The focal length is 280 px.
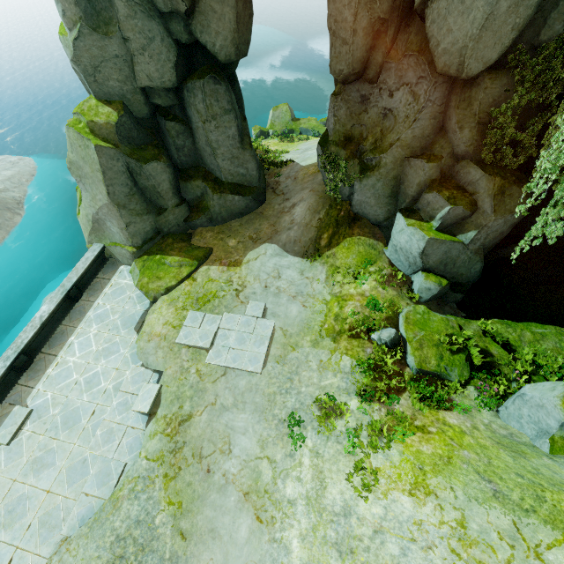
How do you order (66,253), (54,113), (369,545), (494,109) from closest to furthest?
(369,545)
(494,109)
(66,253)
(54,113)

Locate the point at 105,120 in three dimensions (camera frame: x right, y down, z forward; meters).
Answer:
(-8.15, -7.45, 13.00)

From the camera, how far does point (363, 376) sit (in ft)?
34.6

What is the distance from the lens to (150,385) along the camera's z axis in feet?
37.9

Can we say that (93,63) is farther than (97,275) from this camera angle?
No

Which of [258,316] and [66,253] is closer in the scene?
[258,316]

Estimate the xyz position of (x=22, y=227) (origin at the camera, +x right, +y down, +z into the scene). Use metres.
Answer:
(-33.30, -6.95, 36.19)

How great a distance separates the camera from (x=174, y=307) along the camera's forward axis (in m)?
13.5

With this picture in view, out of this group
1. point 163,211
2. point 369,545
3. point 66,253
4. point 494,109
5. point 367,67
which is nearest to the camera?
point 369,545

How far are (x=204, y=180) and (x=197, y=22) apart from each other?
21.9 ft

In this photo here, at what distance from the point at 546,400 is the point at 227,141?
1596 cm

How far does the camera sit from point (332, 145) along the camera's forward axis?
494 inches

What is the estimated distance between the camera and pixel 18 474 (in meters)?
10.4

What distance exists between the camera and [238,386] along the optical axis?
36.3 feet

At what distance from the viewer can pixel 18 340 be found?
12.7 meters

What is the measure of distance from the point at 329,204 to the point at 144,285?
9948 mm

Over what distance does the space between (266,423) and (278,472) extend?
158 cm

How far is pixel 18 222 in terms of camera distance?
119ft

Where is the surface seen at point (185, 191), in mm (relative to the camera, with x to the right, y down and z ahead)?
(-5534, -5180, 16172)

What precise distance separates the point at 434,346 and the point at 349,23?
11336 millimetres

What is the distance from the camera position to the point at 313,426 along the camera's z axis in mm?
9867

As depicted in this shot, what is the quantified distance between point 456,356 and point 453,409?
1805 millimetres

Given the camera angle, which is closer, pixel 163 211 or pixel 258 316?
pixel 258 316
